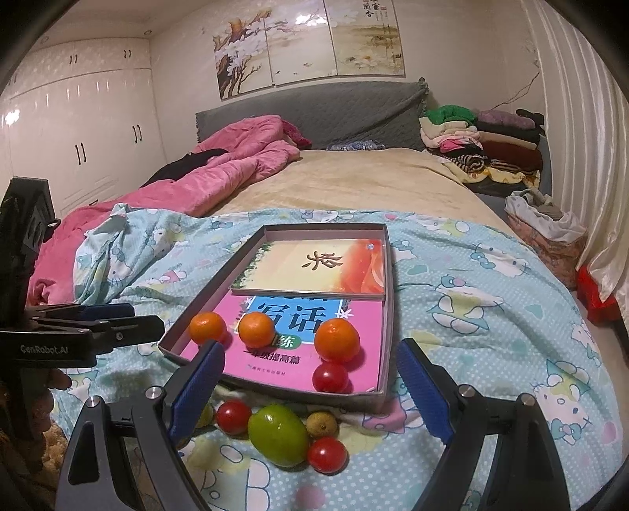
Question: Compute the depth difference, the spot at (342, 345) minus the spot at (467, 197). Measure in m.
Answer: -0.400 m

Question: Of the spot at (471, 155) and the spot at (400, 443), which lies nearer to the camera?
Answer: The spot at (400, 443)

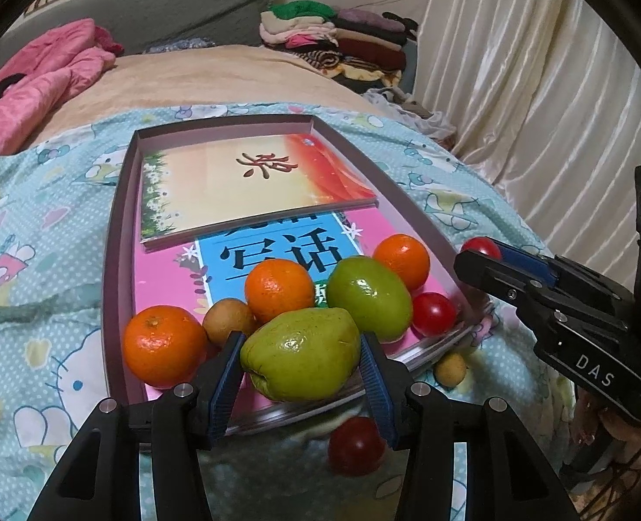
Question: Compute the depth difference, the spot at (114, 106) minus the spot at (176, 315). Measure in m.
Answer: 0.225 m

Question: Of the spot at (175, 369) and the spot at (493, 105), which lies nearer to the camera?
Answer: The spot at (175, 369)

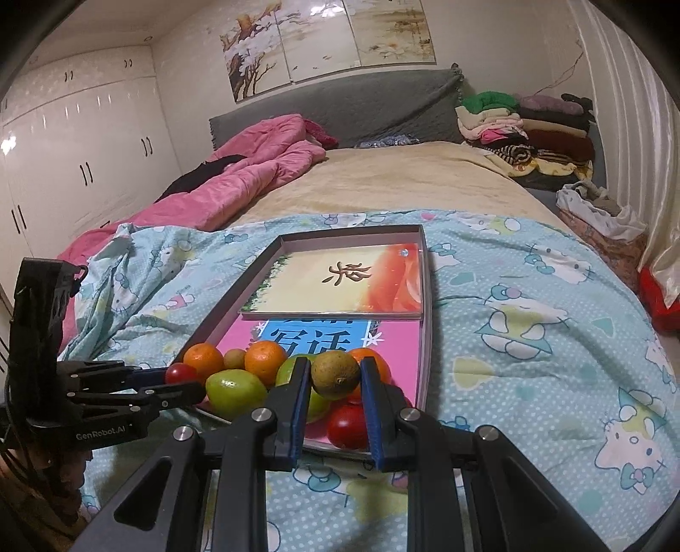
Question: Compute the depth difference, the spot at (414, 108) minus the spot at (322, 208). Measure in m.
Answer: 0.891 m

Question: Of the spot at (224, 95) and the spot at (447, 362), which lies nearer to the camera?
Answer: The spot at (447, 362)

